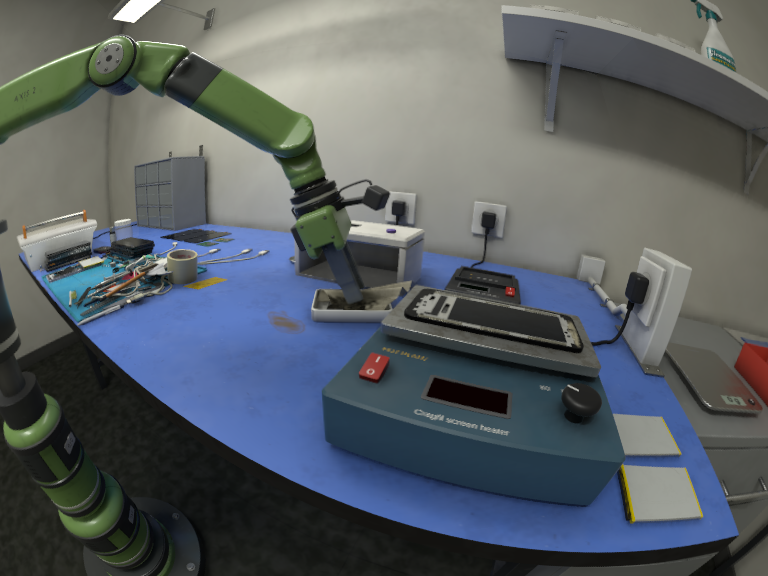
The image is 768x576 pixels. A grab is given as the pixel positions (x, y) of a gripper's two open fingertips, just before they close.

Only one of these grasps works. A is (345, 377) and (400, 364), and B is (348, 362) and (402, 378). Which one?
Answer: B

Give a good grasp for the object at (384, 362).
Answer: [[350, 364], [398, 378]]

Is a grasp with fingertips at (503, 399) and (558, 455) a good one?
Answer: No

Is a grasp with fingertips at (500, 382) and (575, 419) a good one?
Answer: No

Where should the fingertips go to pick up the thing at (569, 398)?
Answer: [[543, 398], [606, 427]]

